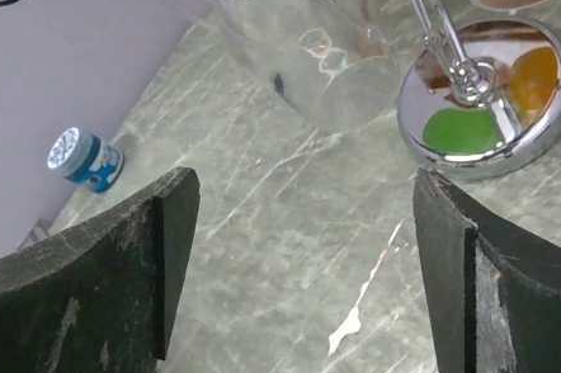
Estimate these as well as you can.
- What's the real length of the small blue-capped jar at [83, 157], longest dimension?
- 8.6 centimeters
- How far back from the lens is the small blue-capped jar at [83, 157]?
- 67.8 centimeters
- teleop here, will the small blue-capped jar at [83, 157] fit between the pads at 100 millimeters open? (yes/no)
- yes
